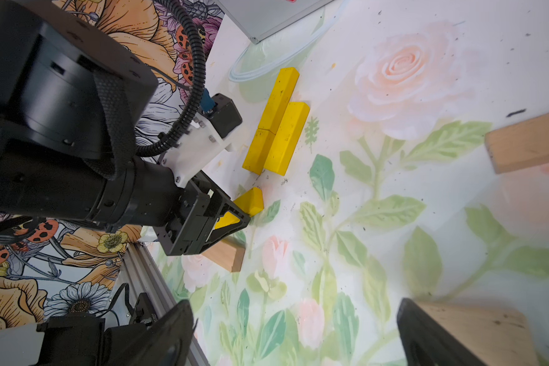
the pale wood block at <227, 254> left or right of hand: left
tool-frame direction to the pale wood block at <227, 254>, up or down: down
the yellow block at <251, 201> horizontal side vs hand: left
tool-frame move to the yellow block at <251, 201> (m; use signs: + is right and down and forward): (-0.059, 0.054, 0.181)
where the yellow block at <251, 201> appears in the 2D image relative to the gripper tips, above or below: above
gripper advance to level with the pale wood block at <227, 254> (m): 0.152
